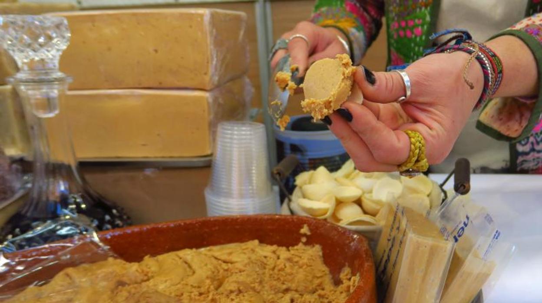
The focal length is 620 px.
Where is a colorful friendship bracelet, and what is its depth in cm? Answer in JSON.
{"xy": [474, 53], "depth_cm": 50.8}
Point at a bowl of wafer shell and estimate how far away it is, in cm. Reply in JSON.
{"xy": [360, 196], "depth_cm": 63.0}
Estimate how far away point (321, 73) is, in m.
0.49
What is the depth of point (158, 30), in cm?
69.2
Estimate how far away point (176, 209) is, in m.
0.74
